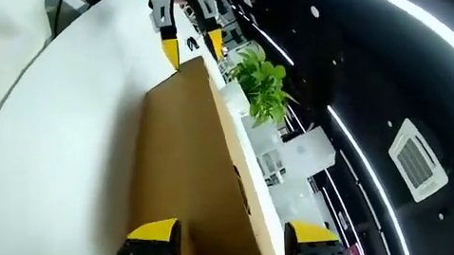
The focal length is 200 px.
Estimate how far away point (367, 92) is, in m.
2.493
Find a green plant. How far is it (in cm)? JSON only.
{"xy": [259, 77], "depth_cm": 77.8}
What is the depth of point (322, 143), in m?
5.063
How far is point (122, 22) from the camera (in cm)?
31.7
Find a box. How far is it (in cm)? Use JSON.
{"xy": [192, 177], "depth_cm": 15.6}
